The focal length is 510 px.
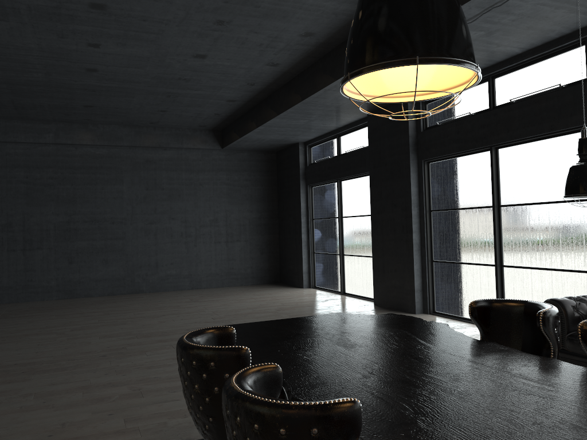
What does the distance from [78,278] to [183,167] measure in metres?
3.88

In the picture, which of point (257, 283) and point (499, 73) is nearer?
point (499, 73)

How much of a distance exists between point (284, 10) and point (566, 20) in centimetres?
332

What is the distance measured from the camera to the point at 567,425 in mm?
1538

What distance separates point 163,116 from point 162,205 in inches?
101

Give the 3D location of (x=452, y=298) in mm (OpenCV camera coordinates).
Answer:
(2612, 1384, 8377)

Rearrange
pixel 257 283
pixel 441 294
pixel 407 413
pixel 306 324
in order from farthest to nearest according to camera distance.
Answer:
pixel 257 283 → pixel 441 294 → pixel 306 324 → pixel 407 413

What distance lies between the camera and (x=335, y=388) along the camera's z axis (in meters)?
1.96

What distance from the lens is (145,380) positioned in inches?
211

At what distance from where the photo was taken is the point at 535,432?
58.7 inches

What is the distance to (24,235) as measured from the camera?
12.2 metres

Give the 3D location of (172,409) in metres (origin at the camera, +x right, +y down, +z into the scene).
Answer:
(-1.06, 1.70, 4.44)

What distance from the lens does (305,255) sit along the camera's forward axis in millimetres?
13243

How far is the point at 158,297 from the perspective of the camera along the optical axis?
40.5 ft

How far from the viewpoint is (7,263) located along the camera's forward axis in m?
12.0

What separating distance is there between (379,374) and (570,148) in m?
5.42

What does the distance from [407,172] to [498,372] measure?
7108 mm

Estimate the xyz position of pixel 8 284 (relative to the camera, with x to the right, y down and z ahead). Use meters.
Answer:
(-6.72, 1.64, 12.01)

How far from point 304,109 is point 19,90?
5395mm

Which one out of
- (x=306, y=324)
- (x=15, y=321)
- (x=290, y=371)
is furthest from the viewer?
(x=15, y=321)

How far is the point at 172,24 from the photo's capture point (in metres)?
6.82

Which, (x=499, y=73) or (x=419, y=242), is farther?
(x=419, y=242)

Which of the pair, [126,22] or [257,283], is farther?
[257,283]
